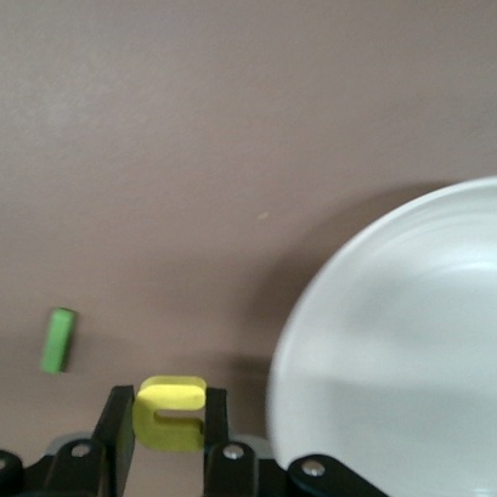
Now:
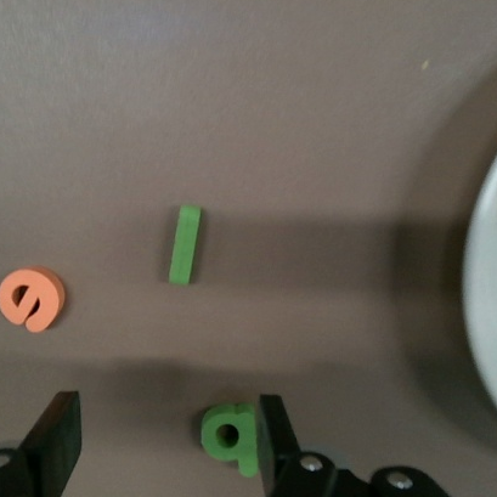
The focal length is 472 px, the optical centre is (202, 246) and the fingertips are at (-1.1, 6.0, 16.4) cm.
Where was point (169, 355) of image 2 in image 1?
[41, 428]
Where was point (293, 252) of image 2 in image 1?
[147, 355]
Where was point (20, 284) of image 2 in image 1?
out of view
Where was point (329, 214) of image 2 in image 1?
[178, 328]
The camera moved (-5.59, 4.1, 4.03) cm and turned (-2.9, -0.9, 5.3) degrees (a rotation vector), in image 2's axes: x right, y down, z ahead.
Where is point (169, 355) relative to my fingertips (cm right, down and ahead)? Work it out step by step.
Match in image 1: (41, 428)
Lens distortion: small
Without the rotation = (41, 428) rotated by (2.9, 0.9, -5.3) degrees = (68, 414)
Disparity in x = 68 - 169 = -101 px
Pixels from centre = 68 - 202 = -134 px
Depth = (focal length * move right - pixels from centre * move ahead) / disparity = (472 * (-5.59) - (-134) * 4.03) / (-101) = (-2638.48 - (-540.02)) / (-101) = -2098.46 / (-101) = 20.8 cm
Right of the camera = (x - centre x) * depth / focal length = (169 - 202) * 20.8 / 472 = -1.5 cm
Down from the camera = (y - centre y) * depth / focal length = (355 - 246) * 20.8 / 472 = 4.8 cm
From the fingertips = (right, down, depth) - fingertips = (-1.5, 4.8, 20.8) - (-1.1, 6.0, 16.4) = (-0.4, -1.2, 4.4) cm
Between the fingers? no
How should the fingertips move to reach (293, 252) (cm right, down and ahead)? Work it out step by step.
Match in image 1: (147, 355)
Lens distortion: small
Without the rotation = (147, 355) rotated by (2.9, 0.9, -5.3) degrees = (164, 334)
Disparity in x = 164 - 293 = -129 px
Pixels from centre = 164 - 202 = -38 px
Depth = (focal length * move right - pixels from centre * move ahead) / disparity = (472 * (-5.59) - (-38) * 4.03) / (-129) = (-2638.48 - (-153.14)) / (-129) = -2485.34 / (-129) = 19.3 cm
Right of the camera = (x - centre x) * depth / focal length = (293 - 202) * 19.3 / 472 = 3.7 cm
Down from the camera = (y - centre y) * depth / focal length = (252 - 246) * 19.3 / 472 = 0.2 cm
From the fingertips = (right, down, depth) - fingertips = (3.7, 0.2, 19.3) - (-1.1, 6.0, 16.4) = (4.8, -5.8, 2.9) cm
Between the fingers? no
